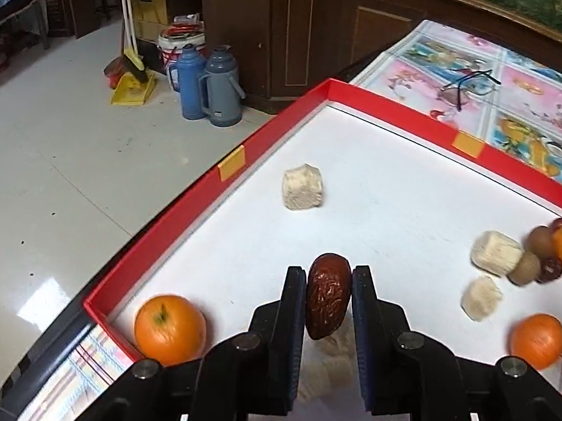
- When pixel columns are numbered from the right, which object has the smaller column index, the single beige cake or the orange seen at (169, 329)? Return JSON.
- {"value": "the single beige cake"}
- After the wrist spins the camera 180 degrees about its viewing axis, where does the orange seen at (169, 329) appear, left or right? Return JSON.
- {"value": "right"}
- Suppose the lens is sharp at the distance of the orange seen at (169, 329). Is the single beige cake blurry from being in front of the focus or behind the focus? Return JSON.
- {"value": "behind the focus"}
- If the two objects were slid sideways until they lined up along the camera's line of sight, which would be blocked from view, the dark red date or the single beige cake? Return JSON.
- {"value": "the single beige cake"}
